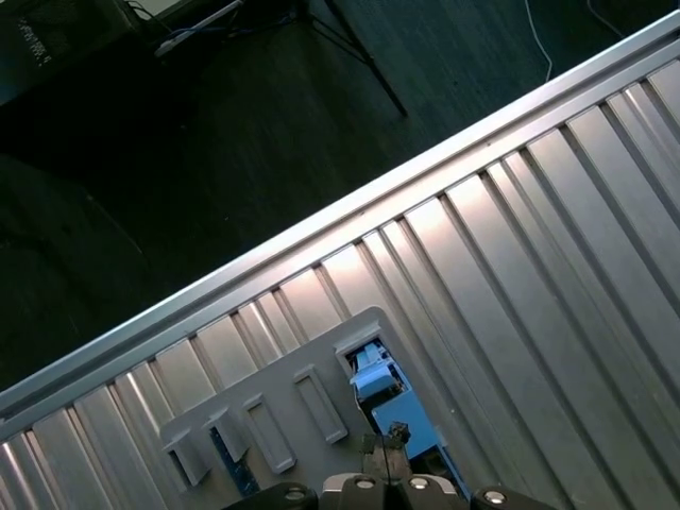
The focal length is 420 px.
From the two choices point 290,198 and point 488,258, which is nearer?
point 488,258

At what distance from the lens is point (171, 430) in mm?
332

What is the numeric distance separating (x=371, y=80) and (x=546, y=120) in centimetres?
90.5

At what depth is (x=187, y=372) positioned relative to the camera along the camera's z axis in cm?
34.3

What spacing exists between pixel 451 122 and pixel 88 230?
1042mm

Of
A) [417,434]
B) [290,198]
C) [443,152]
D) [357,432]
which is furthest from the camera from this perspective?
[290,198]

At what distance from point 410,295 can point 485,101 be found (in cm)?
97.2

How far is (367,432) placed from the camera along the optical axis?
12.92 inches

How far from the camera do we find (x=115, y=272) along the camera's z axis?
1.147 meters

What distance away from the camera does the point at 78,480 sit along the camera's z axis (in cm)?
33.8

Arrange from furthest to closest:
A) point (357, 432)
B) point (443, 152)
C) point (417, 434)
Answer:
point (443, 152)
point (357, 432)
point (417, 434)

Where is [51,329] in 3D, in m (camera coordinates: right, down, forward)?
(-0.790, 0.193, 1.140)

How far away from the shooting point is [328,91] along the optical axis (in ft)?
3.836

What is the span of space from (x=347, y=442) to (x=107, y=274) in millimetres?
1048

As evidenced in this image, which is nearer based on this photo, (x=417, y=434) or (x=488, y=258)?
(x=417, y=434)

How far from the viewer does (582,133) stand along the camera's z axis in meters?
0.349

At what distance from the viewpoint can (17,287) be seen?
115.9 centimetres

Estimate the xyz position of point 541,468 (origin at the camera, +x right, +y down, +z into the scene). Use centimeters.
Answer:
(16.1, 16.6, 33.2)

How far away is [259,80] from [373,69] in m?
0.332

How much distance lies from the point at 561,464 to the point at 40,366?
1281 mm

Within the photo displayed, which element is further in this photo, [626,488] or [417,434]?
[626,488]

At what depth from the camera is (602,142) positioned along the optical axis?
0.348 m

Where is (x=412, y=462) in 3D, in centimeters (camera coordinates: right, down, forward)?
(3.3, 9.1, 18.8)
